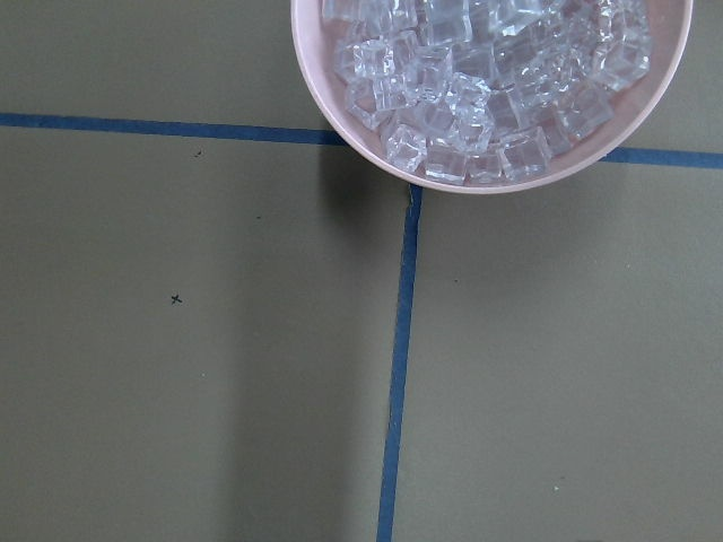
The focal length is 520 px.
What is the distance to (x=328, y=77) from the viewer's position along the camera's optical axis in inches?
12.39

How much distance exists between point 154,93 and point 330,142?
0.139 m

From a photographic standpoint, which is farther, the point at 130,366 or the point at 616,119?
the point at 130,366

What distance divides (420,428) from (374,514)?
0.070 m

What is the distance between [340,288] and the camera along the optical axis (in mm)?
374

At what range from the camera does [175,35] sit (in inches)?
15.33

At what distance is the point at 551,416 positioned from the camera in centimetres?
35.8

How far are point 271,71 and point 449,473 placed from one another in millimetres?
314

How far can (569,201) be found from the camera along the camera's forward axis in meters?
0.359

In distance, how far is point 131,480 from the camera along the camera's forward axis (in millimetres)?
388

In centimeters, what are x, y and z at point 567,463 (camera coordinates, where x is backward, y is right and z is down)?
(-35.7, 14.0, 13.3)

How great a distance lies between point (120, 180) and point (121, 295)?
87mm

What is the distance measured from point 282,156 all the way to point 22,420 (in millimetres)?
284

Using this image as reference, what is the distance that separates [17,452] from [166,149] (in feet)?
0.847

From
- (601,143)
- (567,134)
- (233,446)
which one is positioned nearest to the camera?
(601,143)

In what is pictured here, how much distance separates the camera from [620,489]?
0.353 m

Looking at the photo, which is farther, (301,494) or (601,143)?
(301,494)

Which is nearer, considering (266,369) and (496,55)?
(496,55)

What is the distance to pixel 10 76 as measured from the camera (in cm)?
40.3

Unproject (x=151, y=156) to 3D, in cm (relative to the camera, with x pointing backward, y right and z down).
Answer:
(-39.0, -15.8, -8.4)

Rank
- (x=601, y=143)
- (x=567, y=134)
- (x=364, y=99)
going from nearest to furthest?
1. (x=601, y=143)
2. (x=567, y=134)
3. (x=364, y=99)

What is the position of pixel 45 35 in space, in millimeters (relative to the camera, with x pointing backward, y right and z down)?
(-400, -244, -180)

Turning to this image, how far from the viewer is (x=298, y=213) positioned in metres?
0.378
